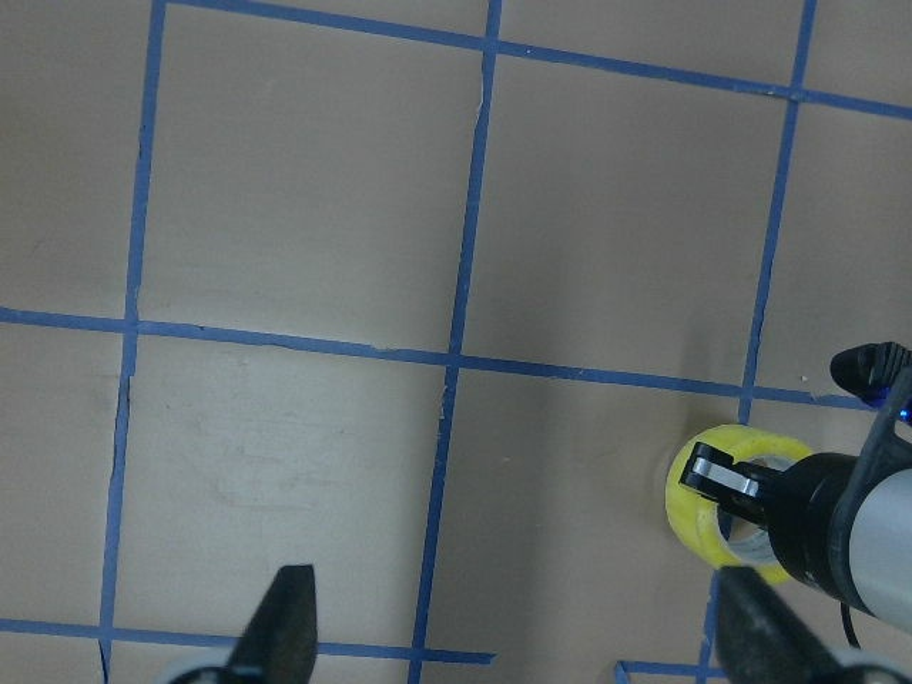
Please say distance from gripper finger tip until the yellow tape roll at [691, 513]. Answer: About 0.373 m.
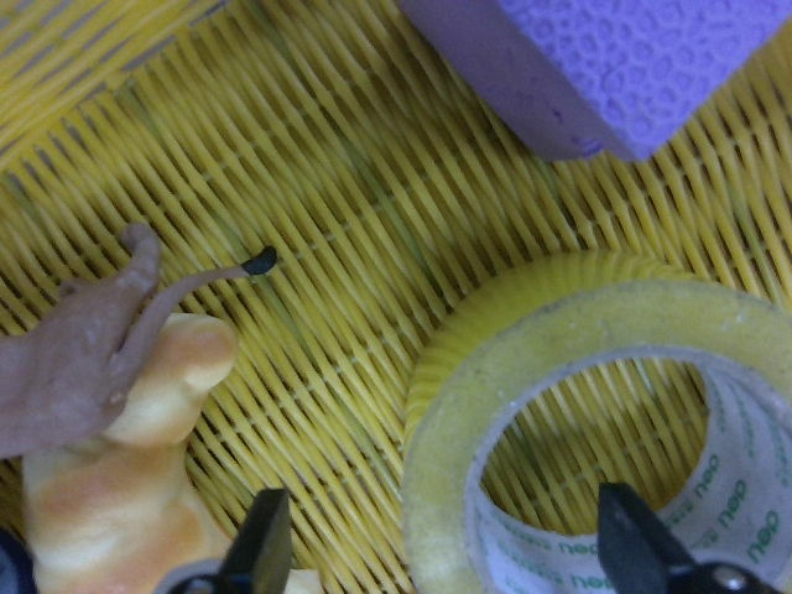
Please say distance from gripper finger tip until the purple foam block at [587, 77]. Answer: About 0.117 m.
